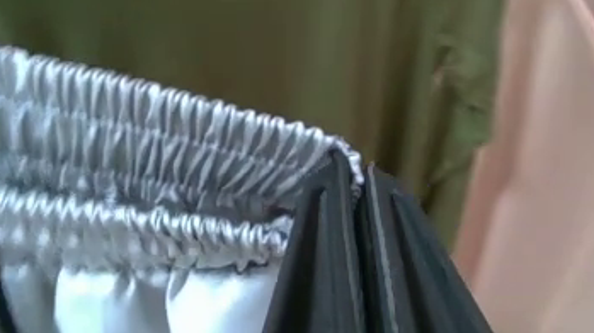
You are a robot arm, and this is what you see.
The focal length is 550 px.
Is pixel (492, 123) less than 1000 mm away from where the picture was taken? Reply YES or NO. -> YES
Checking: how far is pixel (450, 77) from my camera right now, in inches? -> about 23 in
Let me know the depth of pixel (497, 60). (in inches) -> about 21 in
